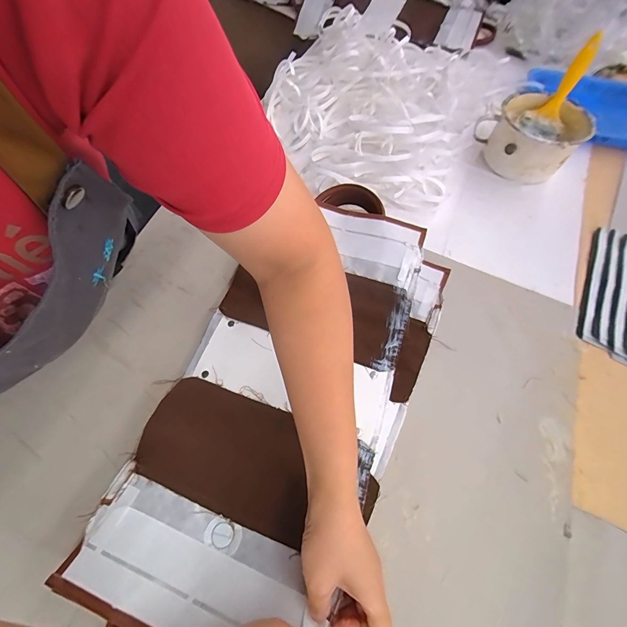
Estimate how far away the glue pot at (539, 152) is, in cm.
55.5
